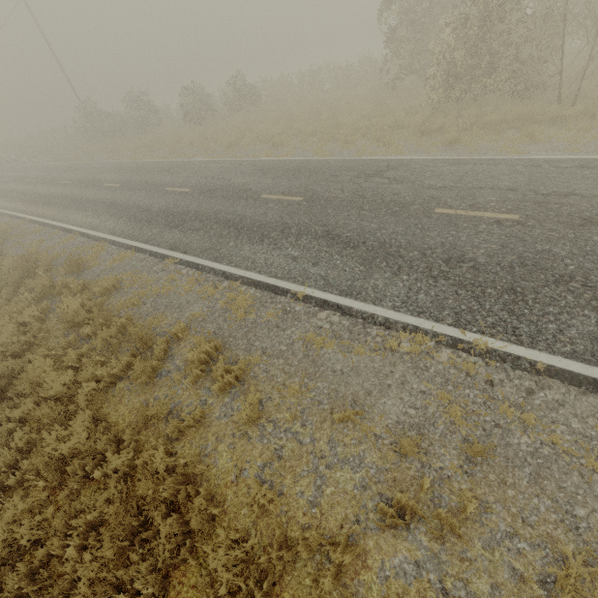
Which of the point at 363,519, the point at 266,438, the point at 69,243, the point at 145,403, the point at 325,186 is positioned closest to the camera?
the point at 363,519

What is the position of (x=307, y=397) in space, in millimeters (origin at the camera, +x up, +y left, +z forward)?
(-1616, -130, 5115)

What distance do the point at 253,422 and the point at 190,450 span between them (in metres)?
1.09

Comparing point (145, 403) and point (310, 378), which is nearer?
point (310, 378)

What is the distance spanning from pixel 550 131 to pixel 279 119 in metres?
14.3

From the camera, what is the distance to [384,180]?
9.74 meters

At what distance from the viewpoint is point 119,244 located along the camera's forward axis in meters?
11.1

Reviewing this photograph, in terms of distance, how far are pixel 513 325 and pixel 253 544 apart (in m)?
4.97

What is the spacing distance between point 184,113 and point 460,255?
2538cm

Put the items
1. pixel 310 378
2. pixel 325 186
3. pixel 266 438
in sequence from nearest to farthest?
pixel 266 438 < pixel 310 378 < pixel 325 186

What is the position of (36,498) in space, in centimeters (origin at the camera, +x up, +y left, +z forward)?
(-298, 393, 460)

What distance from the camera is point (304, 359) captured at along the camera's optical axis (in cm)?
568

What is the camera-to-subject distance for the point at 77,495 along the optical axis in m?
4.93

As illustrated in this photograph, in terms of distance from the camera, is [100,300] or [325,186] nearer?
[100,300]

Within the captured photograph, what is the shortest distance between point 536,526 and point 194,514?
12.9 ft

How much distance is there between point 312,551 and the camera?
3.70 meters

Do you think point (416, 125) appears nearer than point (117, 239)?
No

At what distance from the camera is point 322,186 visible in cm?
1042

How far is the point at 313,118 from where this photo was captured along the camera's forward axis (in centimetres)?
1759

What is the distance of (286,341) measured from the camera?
610cm

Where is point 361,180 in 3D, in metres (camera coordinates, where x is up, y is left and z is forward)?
(3.87, -2.03, 10.11)

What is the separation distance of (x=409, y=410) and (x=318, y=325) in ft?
7.61
